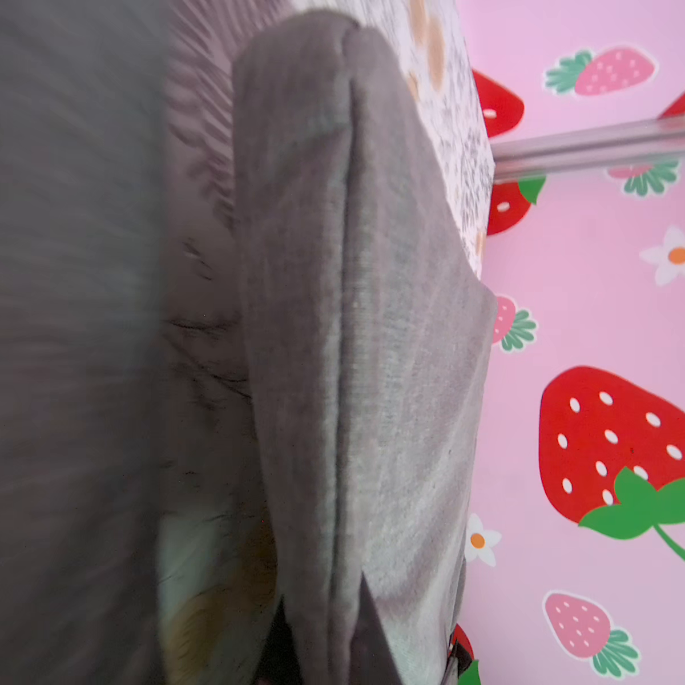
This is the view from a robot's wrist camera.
Prompt: how far to the fern-print cloth near [214, 24] from the fingertips
Reply in plain English.
Response: Roughly 0.138 m.

